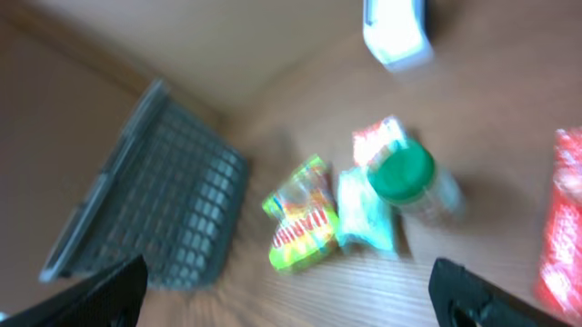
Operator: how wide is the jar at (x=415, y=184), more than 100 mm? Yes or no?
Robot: No.
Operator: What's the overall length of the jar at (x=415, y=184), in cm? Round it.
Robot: 10
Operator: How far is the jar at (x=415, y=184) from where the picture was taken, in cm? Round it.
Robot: 28
